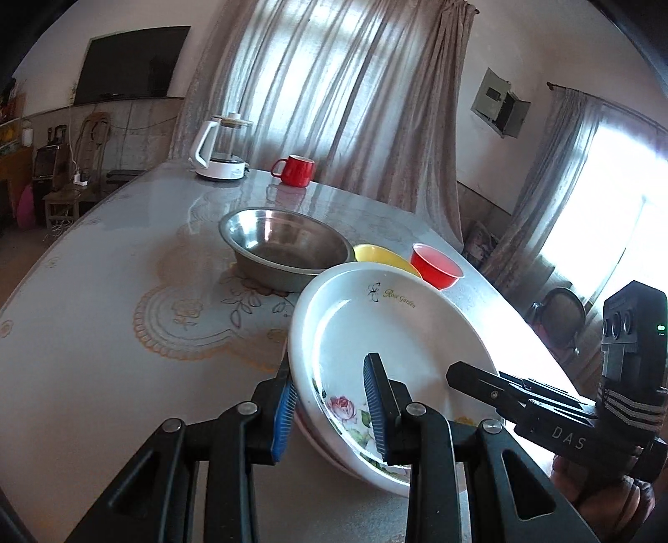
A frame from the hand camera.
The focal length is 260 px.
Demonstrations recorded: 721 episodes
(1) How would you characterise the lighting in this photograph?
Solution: Bright daylight enters through the curtained windows, and the window on the right appears overexposed.
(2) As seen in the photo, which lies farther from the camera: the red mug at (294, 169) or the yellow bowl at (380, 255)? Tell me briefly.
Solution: the red mug
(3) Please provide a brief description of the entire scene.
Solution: A light-coloured table with a floral pattern stands in a room with curtained windows and a dark screen mounted on the wall. Bowls, a mug and a white-handled vessel are arranged on the table. Black gripper jaws are positioned at a white dish in the foreground, and part of a hand is visible at the lower right.
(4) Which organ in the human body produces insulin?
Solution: Insulin is produced by the pancreas.
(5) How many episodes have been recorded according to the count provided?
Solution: A total of 721 episodes have been recorded.
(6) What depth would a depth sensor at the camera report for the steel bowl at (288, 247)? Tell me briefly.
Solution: The camera is 358 mm from the steel bowl at (288, 247).
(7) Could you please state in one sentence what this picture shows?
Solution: The picture shows black gripper jaws at a white floral dish on a table that also holds several bowls, a red mug and a white kettle-like vessel.
